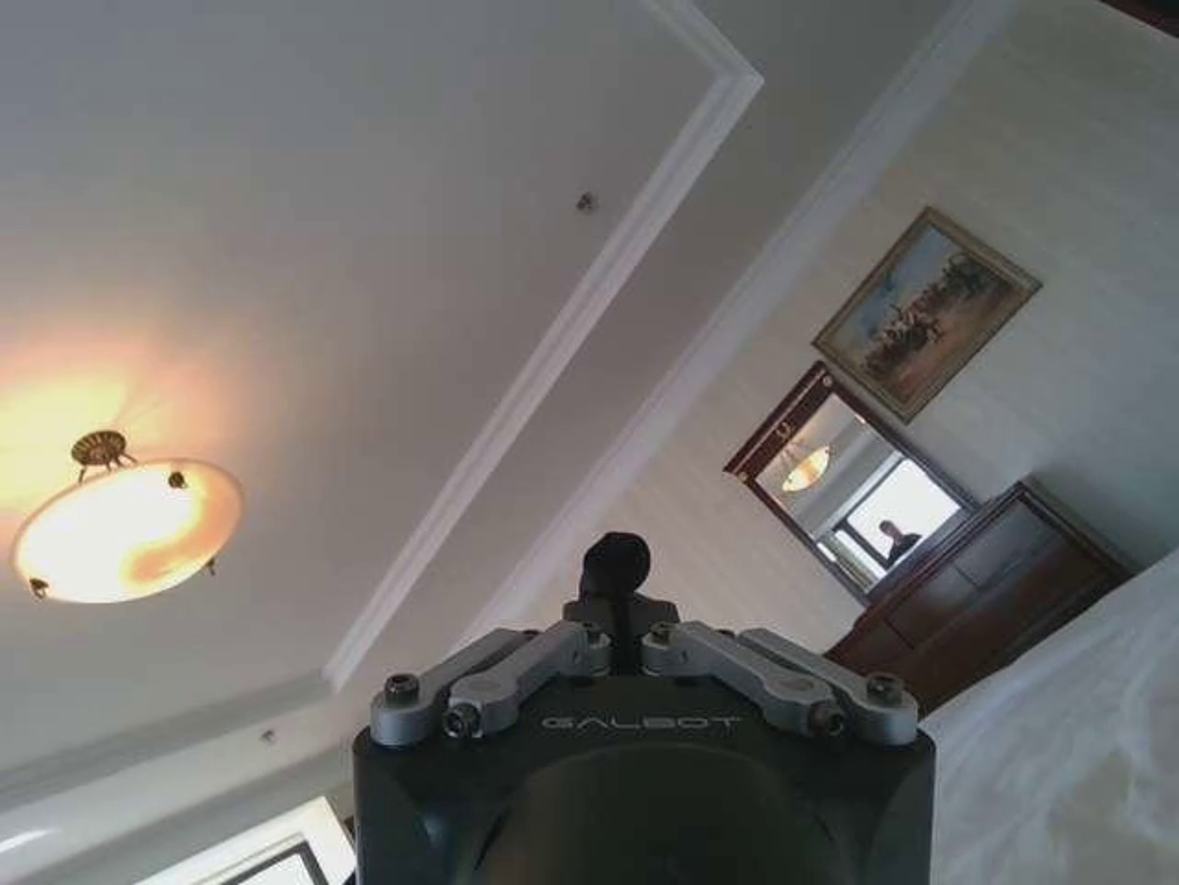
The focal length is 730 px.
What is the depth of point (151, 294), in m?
1.92
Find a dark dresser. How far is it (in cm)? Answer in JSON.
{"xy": [1014, 572], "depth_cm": 271.2}
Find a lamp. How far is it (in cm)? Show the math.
Pixel: (807, 471)
Endpoints: (784, 491), (830, 453)
Size in pixels = √((830 − 784)² + (491 − 453)²) = 60 px
True size ≈ 30.1 cm
Distance = focal length × true size / size in pixels = 730 × 30.1 / 60 = 366.2 cm
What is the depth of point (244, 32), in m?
1.63
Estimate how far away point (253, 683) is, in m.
3.79
